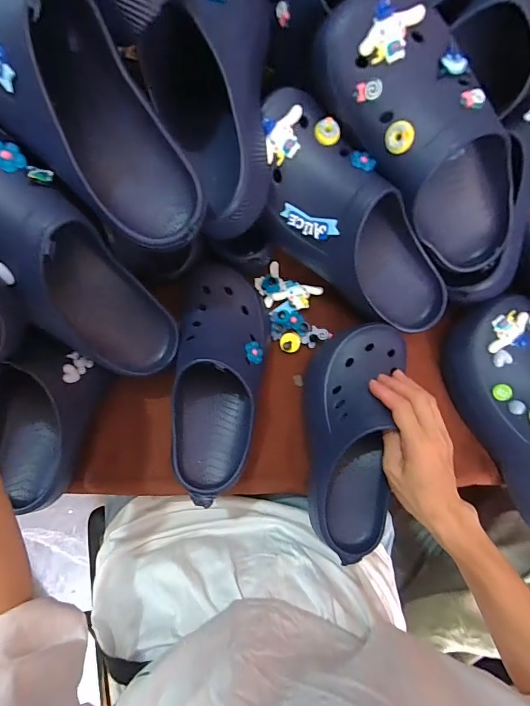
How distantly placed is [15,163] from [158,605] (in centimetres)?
45.1

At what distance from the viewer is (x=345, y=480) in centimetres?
43.1

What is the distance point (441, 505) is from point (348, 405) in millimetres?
129

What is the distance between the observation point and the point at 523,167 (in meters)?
0.440

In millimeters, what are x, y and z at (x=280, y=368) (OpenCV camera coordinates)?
(19, 22, 478)

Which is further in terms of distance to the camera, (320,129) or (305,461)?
(305,461)

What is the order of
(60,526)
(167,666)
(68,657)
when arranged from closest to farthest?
1. (167,666)
2. (68,657)
3. (60,526)

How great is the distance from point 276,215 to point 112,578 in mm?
500

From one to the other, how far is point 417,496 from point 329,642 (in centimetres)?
16.1

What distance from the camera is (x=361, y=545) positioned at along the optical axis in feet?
1.323

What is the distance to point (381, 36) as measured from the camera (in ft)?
1.163

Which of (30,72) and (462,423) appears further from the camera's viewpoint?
(462,423)

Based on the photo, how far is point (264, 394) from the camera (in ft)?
1.544

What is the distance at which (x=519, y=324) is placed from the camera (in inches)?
18.03

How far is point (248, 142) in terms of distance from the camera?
1.212 ft

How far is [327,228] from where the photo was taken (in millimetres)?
406

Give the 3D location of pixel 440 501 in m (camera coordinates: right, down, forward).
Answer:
(0.167, 0.143, 0.357)

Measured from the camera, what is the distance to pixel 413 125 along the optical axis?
36.7 cm

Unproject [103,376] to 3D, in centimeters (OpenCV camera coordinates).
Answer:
(-19.5, 3.0, 44.4)

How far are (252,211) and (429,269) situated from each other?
0.227 metres

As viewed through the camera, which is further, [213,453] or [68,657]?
[213,453]

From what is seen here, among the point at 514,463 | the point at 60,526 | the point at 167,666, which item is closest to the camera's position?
the point at 167,666

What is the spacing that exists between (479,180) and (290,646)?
0.496 m
